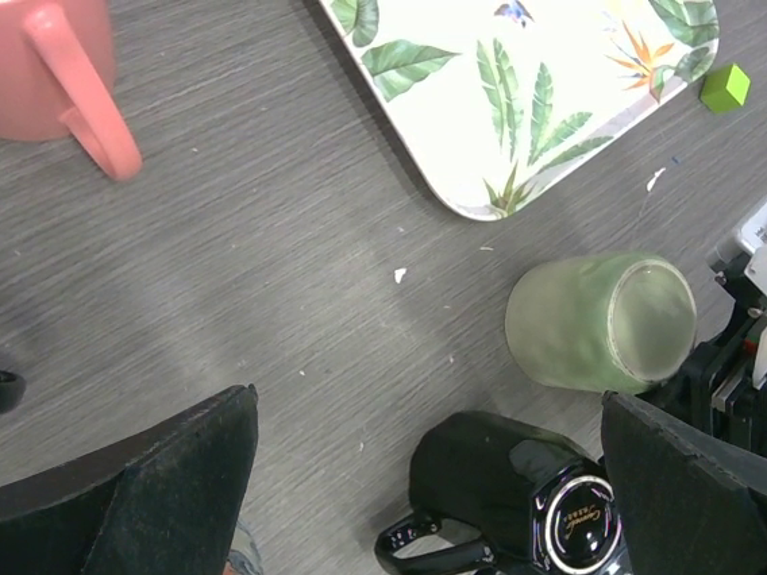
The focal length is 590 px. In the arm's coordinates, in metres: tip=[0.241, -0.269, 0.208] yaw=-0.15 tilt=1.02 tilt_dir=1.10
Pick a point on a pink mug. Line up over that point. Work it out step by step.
Pink mug: pixel (10, 60)
Where the gripper would land: (269, 380)
Offset right in the image ≈ -0.111 m
Offset up in the image ≈ 0.116 m
Image right, in the arm's axes = (cos(yaw), sin(yaw)) = (cos(-0.15), sin(-0.15)) = (0.989, -0.149)
Image up, in the arm's axes = (-sin(yaw), cos(yaw)) = (0.149, 0.989)
Move = offset right · image right + offset up · image up = -0.111 · (0.989, -0.149) + 0.116 · (0.149, 0.989) = (-0.092, 0.131) m
Target = tip + move = (0.241, -0.269) + (-0.092, 0.131) = (0.149, -0.138) m
Distance to move = √((-0.092)² + 0.131²) = 0.160 m
Already lined up (within 0.02 m)? 0.160 ≥ 0.02, so no
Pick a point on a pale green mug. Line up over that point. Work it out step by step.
Pale green mug: pixel (602, 309)
Where the gripper would land: (269, 380)
Offset right in the image ≈ 0.160 m
Offset up in the image ≈ 0.039 m
Image right, in the arm's axes = (cos(yaw), sin(yaw)) = (cos(-0.15), sin(-0.15)) = (0.989, -0.149)
Image up, in the arm's axes = (-sin(yaw), cos(yaw)) = (0.149, 0.989)
Move = offset right · image right + offset up · image up = 0.160 · (0.989, -0.149) + 0.039 · (0.149, 0.989) = (0.164, 0.015) m
Target = tip + move = (0.241, -0.269) + (0.164, 0.015) = (0.405, -0.254) m
Distance to move = √(0.164² + 0.015²) = 0.165 m
Already lined up (within 0.02 m)? 0.165 ≥ 0.02, so no
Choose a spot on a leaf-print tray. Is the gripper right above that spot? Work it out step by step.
Leaf-print tray: pixel (515, 81)
Where the gripper would land: (269, 380)
Offset right in the image ≈ 0.154 m
Offset up in the image ≈ 0.198 m
Image right, in the arm's axes = (cos(yaw), sin(yaw)) = (cos(-0.15), sin(-0.15)) = (0.989, -0.149)
Image up, in the arm's axes = (-sin(yaw), cos(yaw)) = (0.149, 0.989)
Move = offset right · image right + offset up · image up = 0.154 · (0.989, -0.149) + 0.198 · (0.149, 0.989) = (0.182, 0.173) m
Target = tip + move = (0.241, -0.269) + (0.182, 0.173) = (0.423, -0.096) m
Distance to move = √(0.182² + 0.173²) = 0.251 m
Lined up (within 0.02 m)? 0.251 ≥ 0.02, so no
